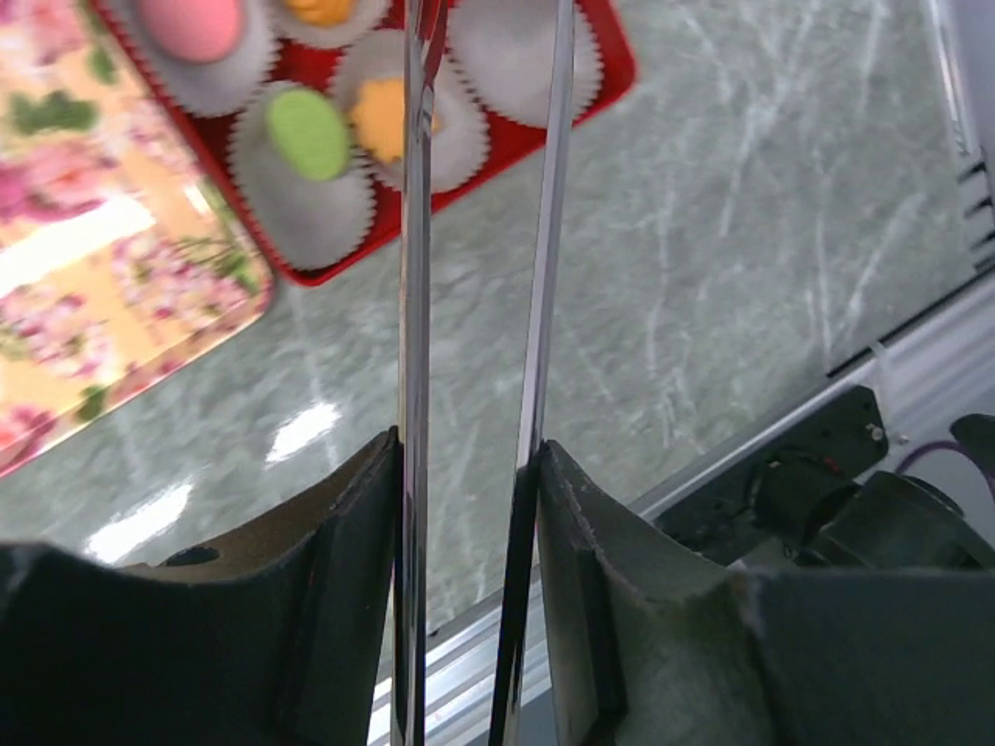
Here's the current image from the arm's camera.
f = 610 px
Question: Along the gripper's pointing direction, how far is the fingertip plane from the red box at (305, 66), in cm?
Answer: 22.9

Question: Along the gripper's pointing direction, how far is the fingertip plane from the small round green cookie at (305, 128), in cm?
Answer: 19.7

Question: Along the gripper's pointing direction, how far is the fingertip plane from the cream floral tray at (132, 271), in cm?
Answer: 15.6

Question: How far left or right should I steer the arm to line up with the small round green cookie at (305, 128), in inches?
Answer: 3.5 to the left

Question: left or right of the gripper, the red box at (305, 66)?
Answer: left

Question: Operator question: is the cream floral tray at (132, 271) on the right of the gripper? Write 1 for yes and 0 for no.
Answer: 0

